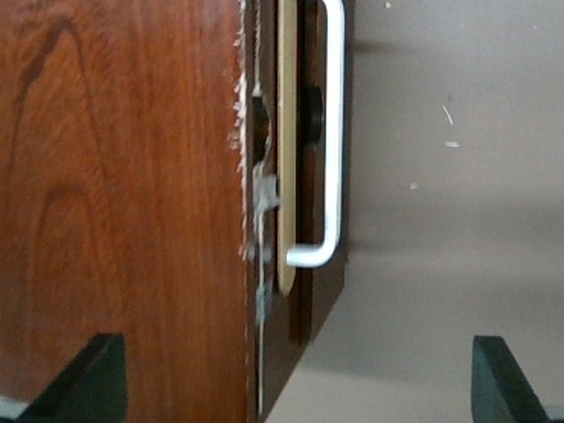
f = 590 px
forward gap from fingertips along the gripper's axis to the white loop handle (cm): 18.2
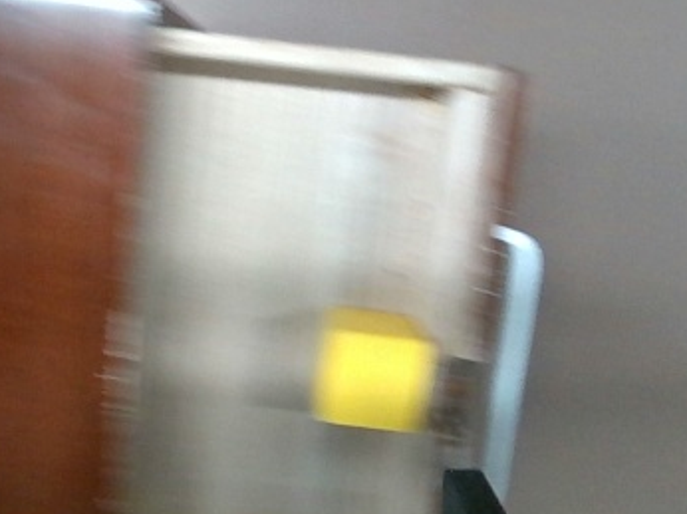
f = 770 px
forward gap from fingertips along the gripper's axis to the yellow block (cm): 21.4
